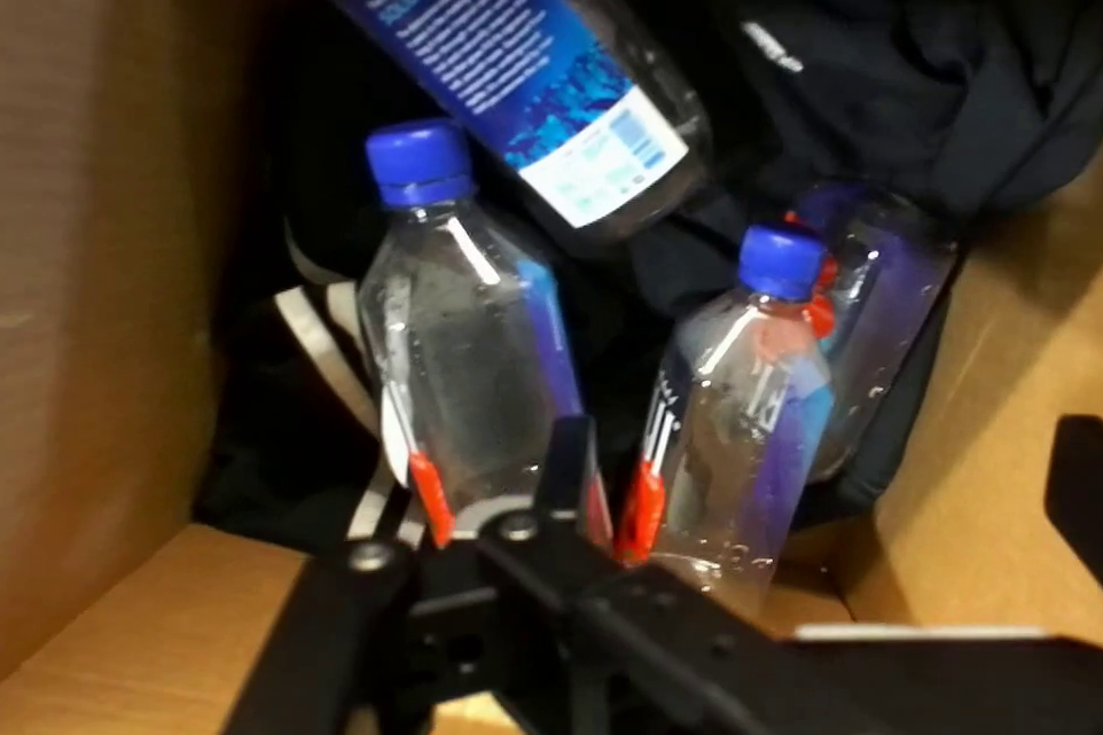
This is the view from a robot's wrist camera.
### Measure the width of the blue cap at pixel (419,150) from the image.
Approximately 3.0 centimeters

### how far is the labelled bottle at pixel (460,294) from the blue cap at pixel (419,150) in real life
Approximately 4.6 centimeters

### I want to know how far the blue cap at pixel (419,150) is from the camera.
Approximately 26.3 centimeters

